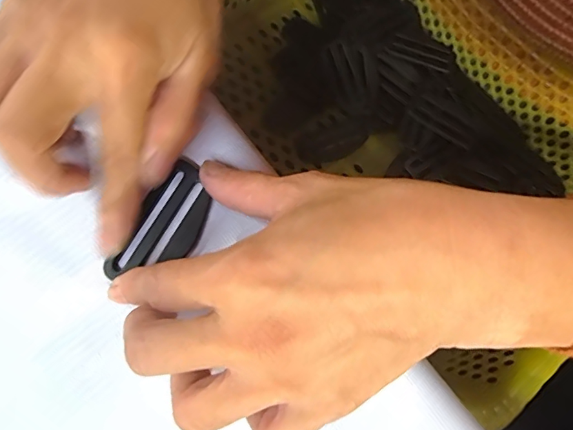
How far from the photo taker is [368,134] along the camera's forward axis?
1.261ft

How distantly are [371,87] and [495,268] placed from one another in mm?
276

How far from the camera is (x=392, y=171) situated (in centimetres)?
37.7

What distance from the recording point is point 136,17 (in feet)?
0.559

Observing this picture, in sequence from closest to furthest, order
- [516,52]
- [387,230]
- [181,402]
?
[387,230]
[181,402]
[516,52]

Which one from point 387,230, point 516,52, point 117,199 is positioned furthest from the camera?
point 516,52

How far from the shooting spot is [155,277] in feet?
0.540

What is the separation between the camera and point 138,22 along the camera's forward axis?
0.171m

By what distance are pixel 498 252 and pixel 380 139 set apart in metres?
0.260

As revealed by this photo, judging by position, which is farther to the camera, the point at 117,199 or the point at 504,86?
the point at 504,86

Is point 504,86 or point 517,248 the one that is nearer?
point 517,248

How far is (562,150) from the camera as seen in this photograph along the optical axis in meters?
0.371

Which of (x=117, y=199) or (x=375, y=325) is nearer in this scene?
(x=375, y=325)

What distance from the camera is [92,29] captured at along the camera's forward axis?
16.6 centimetres

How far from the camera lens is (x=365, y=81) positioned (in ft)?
1.258

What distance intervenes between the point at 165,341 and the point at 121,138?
0.082m

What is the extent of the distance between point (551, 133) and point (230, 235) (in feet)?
0.965

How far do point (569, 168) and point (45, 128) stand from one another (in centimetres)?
37.7

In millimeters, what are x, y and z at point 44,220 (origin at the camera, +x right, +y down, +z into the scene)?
(-106, 2, 205)

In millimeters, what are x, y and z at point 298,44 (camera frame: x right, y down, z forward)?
(10, -143, 394)

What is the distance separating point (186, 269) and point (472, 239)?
0.090 metres

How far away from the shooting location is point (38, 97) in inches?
6.51

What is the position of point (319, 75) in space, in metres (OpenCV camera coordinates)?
(0.027, -0.115, 0.386)
